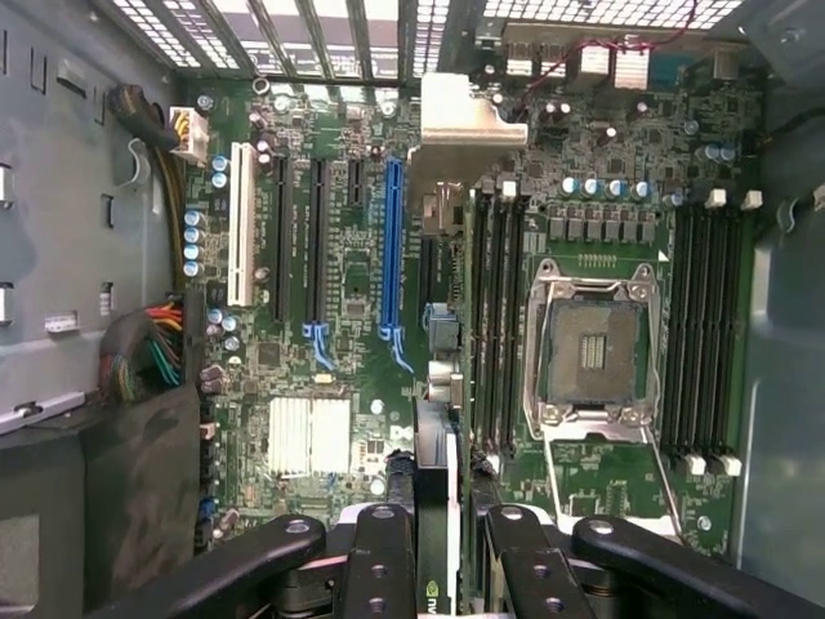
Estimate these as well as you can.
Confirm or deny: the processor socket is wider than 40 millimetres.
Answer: yes
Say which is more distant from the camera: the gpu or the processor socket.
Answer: processor socket
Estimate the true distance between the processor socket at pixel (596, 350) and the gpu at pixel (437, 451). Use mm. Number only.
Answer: 178
